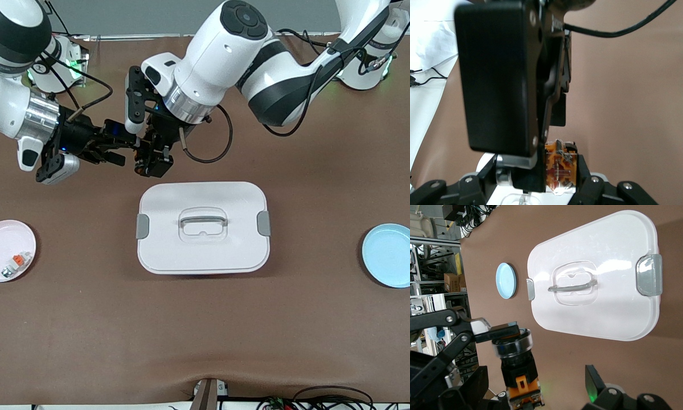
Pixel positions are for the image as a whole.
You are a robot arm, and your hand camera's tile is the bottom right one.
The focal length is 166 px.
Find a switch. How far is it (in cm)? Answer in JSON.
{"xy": [516, 365], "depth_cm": 19.0}
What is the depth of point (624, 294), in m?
0.30
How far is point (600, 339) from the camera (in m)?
0.52
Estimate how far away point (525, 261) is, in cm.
73.5
